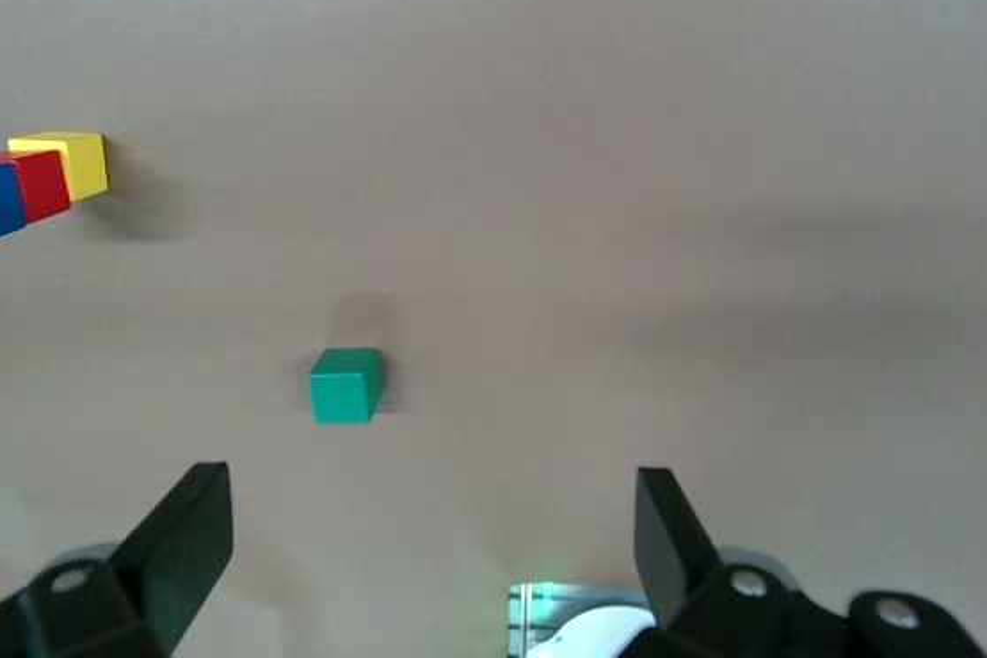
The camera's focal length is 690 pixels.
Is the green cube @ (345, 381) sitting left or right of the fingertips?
left

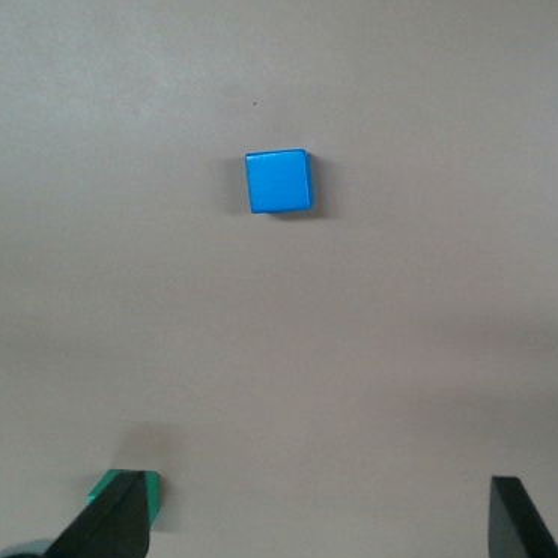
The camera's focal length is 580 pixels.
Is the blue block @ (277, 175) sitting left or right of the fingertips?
left

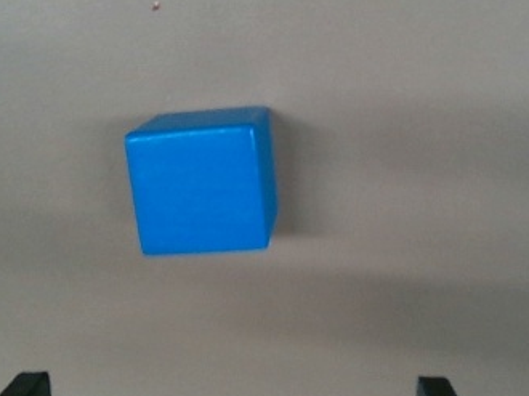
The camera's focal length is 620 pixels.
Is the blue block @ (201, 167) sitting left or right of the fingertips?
left

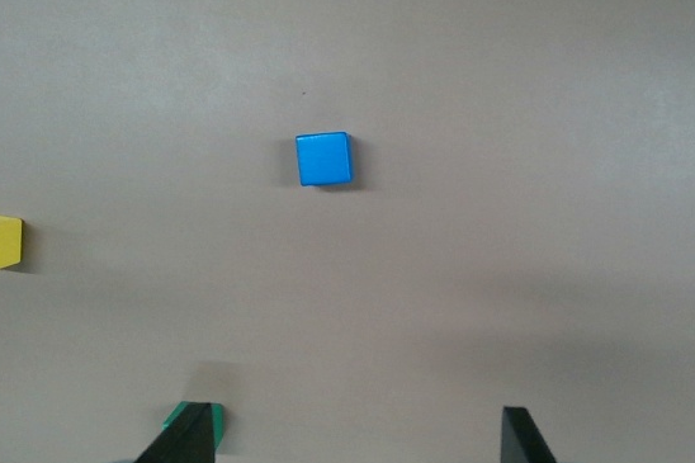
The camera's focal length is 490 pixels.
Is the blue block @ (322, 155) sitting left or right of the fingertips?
left

